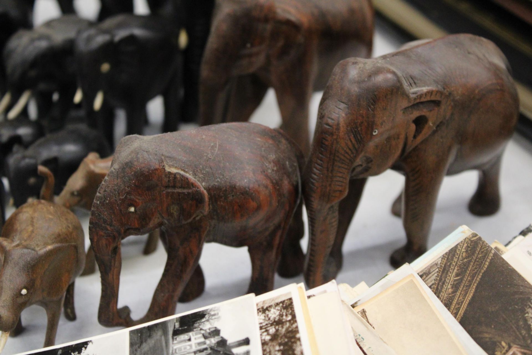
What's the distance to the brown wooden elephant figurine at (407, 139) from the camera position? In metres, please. around 0.480 m
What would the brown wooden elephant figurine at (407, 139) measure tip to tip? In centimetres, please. around 16.0 cm
